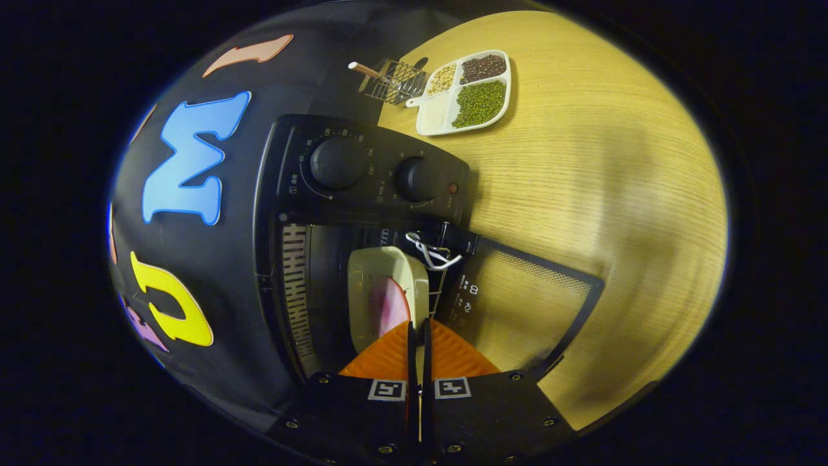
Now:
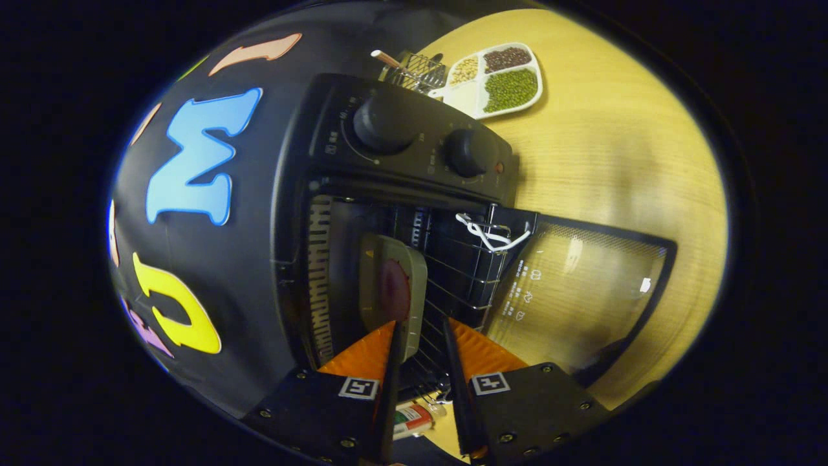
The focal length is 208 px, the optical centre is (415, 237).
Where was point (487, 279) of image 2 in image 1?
[430, 290]
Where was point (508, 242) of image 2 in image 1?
[446, 261]
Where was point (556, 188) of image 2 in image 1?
[508, 208]
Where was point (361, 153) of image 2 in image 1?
[317, 191]
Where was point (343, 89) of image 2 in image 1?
[301, 131]
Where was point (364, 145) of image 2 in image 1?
[319, 184]
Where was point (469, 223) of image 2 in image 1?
[417, 242]
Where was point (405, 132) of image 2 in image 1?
[352, 171]
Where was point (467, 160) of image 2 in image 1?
[411, 190]
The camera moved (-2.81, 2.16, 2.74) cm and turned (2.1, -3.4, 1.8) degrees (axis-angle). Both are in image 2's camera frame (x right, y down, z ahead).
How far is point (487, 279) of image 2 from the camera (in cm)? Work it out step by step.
Match in image 1: (430, 290)
Lens distortion: too large to triangulate
Depth ≈ 14.6 cm
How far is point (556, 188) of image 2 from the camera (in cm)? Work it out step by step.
Match in image 1: (508, 208)
Lens distortion: too large to triangulate
Depth ≈ 15.0 cm
